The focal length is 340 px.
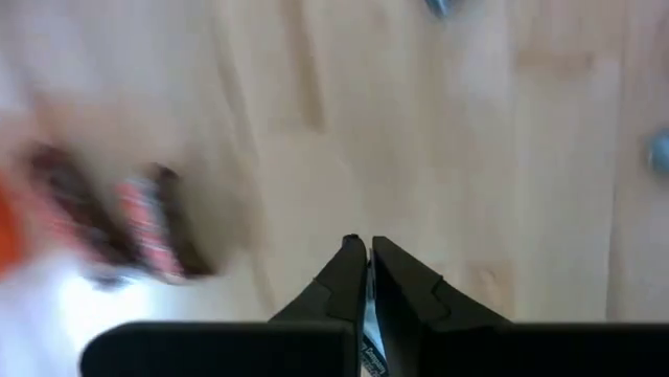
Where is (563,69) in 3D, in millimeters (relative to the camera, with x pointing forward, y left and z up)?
(144, -98, 53)

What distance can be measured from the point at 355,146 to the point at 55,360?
0.296m

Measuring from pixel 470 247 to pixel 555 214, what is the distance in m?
0.043

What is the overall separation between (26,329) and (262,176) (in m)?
0.243

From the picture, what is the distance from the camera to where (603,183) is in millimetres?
155

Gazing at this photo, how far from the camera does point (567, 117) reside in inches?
5.89

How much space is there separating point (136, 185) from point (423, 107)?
154mm

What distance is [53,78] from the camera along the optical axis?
0.190 metres

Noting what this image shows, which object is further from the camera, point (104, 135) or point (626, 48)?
point (104, 135)

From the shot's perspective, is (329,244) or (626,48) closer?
(626,48)

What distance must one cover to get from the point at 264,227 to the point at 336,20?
4.50 inches

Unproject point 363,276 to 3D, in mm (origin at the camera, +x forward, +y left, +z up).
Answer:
(78, -6, -20)

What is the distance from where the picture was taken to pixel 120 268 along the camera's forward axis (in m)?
0.204

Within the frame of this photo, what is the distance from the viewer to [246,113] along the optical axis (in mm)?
176

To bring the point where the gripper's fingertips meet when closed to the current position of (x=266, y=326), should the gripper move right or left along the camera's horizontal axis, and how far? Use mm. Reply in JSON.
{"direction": "left", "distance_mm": 18}

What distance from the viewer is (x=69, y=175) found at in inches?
7.66

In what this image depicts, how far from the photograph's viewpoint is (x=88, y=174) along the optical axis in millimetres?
206

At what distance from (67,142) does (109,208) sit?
4.5 centimetres

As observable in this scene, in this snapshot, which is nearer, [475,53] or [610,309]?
[475,53]

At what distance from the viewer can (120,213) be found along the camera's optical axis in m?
0.210

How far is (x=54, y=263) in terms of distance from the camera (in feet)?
0.767

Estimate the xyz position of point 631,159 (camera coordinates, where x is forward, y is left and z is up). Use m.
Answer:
(0.150, -0.132, 0.014)

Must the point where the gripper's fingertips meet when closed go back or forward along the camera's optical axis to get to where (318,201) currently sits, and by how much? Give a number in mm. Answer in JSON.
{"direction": "forward", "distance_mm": 74}

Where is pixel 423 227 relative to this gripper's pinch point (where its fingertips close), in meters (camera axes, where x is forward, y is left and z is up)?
(0.068, -0.035, 0.000)

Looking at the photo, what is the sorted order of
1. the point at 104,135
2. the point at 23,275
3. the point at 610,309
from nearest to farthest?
the point at 610,309 < the point at 104,135 < the point at 23,275

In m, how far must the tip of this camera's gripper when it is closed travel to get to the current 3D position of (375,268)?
0.020

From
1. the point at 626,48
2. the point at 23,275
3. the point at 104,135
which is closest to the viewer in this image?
the point at 626,48
